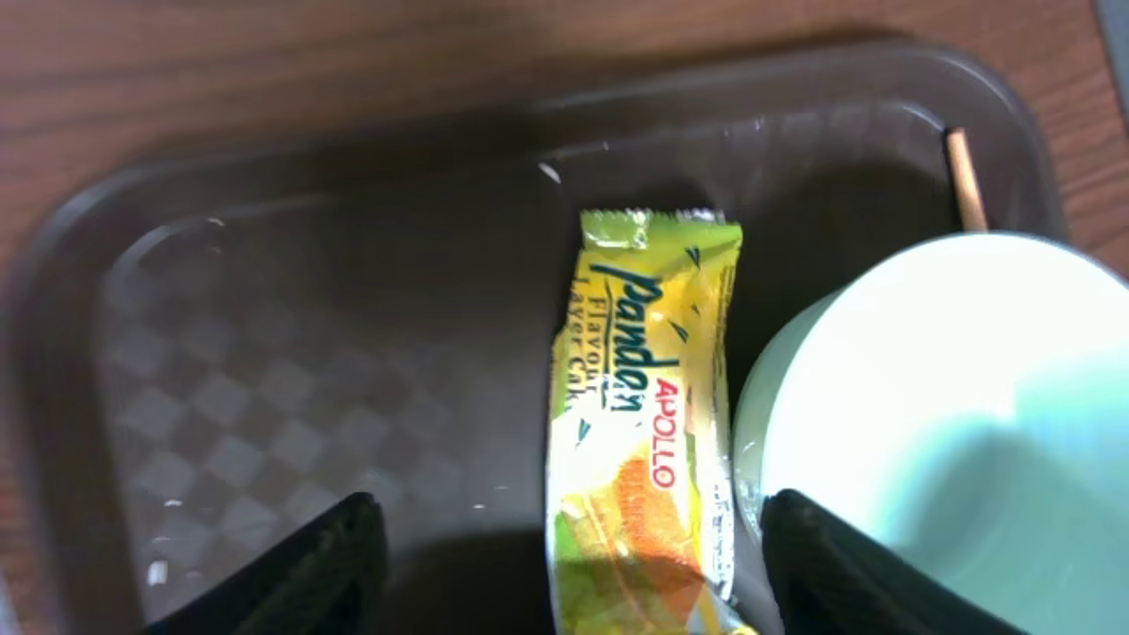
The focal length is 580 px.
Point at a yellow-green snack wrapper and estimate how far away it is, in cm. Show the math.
Location: (641, 494)
Edge pixels: (550, 424), (728, 420)
Size in pixels = √((728 - 550)² + (424 - 420)²) = 178 px
Real size ≈ 5.0 cm
Depth = focal length · real size / size in pixels = 580 · 5.0 / 178 = 16.3 cm
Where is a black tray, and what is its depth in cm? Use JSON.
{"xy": [284, 302], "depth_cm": 16.4}
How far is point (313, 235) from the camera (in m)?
0.165
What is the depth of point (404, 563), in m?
0.166
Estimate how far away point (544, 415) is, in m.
0.171
